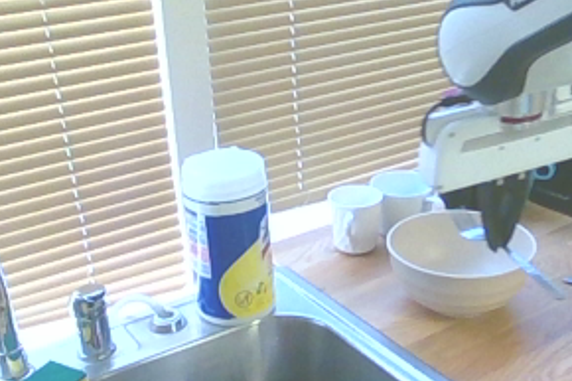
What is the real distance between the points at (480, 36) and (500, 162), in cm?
22.4
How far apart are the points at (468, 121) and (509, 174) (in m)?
0.096
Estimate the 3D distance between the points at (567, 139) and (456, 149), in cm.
13.7
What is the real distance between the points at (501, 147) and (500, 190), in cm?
5.6
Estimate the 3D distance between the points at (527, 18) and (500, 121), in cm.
22.1
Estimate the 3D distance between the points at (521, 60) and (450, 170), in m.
0.209
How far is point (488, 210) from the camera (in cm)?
85.6
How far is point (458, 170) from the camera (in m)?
0.787
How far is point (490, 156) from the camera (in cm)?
79.4
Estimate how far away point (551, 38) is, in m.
0.556
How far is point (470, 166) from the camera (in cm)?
79.0
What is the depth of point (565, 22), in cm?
53.9
